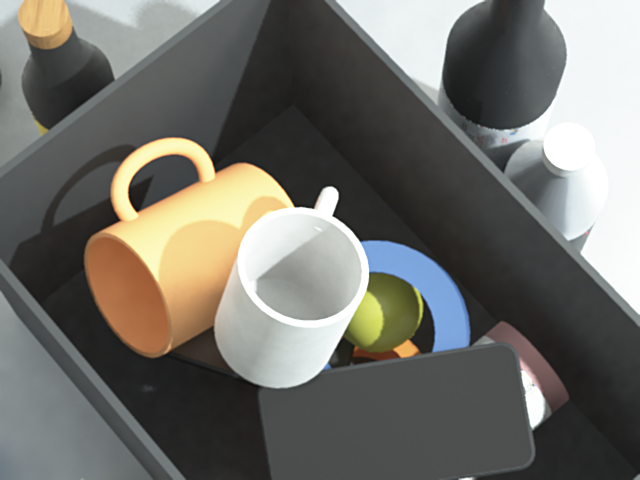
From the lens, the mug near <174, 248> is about 946mm away.
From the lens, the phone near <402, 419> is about 962mm away.
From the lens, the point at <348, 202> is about 1158mm away.
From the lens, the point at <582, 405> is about 1094mm away.
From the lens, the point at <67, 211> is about 1042mm away.
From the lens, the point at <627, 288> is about 1139mm away.
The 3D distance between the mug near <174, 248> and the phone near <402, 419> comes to 172mm.
